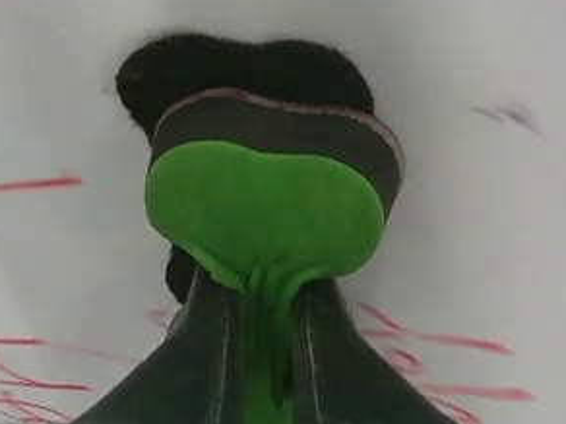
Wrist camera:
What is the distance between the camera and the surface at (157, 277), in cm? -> 17.2 cm
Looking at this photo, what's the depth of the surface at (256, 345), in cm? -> 11.8 cm
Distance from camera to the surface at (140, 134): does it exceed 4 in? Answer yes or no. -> yes
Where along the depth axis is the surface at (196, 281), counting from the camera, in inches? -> 5.0 in
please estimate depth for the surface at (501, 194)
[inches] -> 5.4 in
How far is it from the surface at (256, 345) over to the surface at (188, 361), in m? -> 0.021 m
